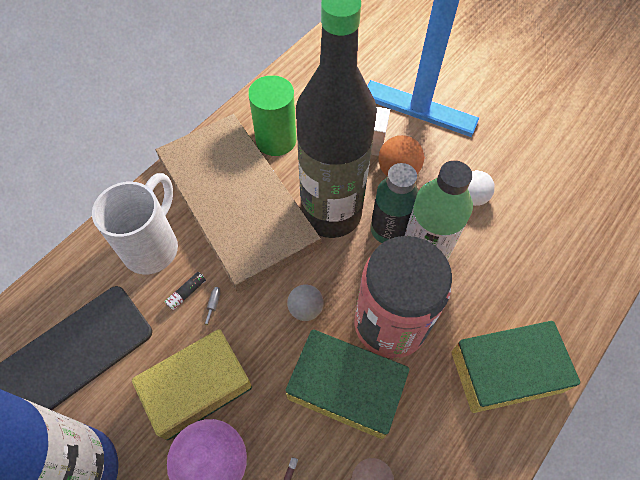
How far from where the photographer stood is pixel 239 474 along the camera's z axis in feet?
1.57

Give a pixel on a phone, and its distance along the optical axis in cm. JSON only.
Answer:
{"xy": [75, 350], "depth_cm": 57.0}

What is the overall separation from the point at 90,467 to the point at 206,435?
100 mm

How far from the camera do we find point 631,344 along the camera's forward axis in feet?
4.20

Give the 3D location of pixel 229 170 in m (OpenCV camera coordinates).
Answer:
(-0.112, -0.086, 0.659)

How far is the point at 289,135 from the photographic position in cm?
67.6

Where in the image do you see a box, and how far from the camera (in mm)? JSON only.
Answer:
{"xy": [238, 202], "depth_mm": 637}

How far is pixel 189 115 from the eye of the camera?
1602 mm

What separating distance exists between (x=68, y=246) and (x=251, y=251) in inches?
8.86

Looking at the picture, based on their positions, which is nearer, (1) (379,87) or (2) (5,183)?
(1) (379,87)

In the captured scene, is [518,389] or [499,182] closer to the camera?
[518,389]

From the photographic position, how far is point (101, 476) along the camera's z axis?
19.00 inches

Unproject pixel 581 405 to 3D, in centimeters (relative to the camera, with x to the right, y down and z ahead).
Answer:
(59.6, 37.7, 121.1)

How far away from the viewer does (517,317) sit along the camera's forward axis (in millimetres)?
598

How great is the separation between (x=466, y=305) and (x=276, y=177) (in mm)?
272

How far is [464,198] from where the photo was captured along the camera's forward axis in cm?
50.6

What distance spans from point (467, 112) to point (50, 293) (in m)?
0.58

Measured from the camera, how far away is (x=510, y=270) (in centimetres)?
62.5

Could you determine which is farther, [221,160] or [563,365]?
[221,160]
